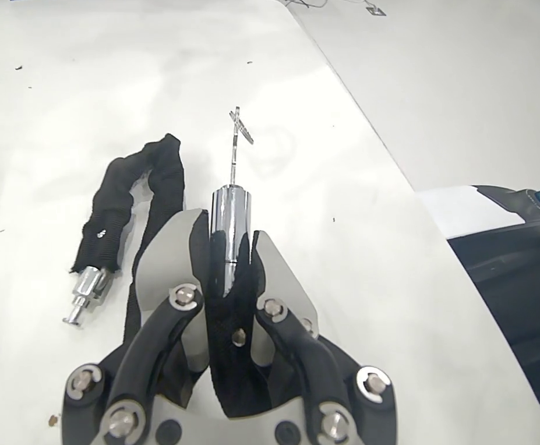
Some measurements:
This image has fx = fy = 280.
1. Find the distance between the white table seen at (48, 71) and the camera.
268 millimeters
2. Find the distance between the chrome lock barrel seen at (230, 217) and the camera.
124 millimeters
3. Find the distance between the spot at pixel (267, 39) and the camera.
377 millimeters
